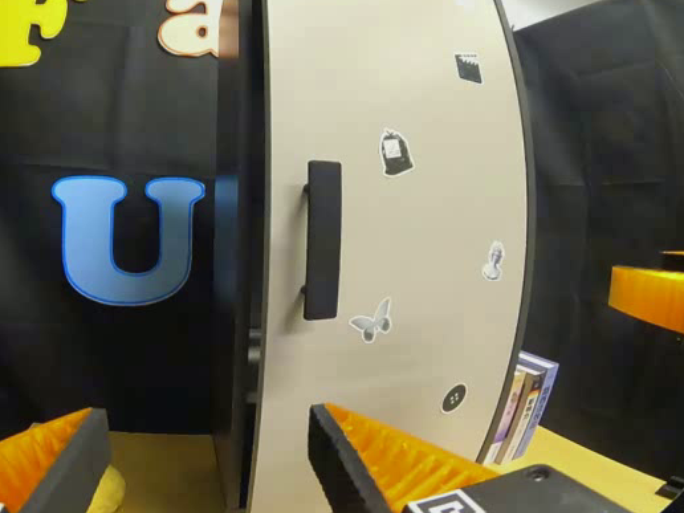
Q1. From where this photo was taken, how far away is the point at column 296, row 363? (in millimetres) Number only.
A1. 390

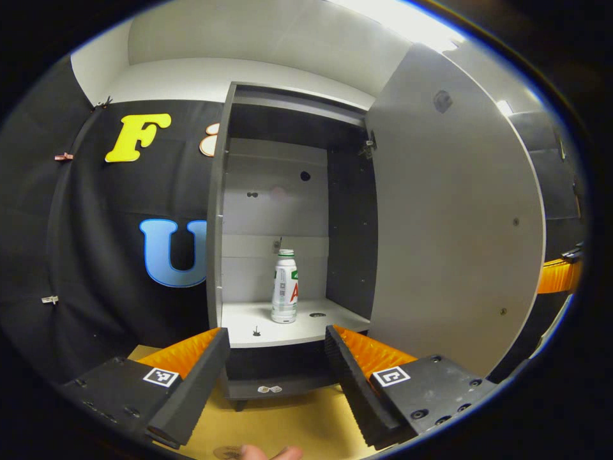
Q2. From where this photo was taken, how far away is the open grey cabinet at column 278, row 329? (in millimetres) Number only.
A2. 407

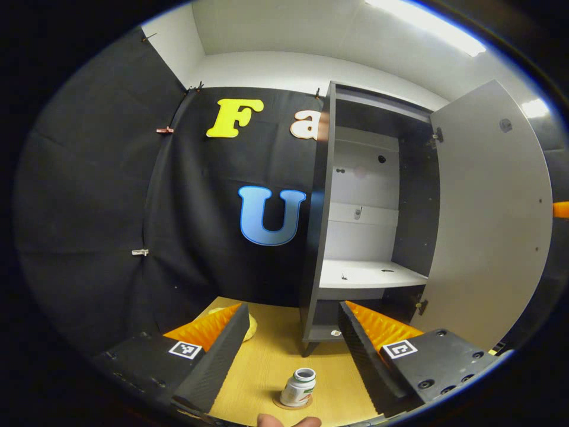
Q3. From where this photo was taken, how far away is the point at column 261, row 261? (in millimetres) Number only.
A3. 847

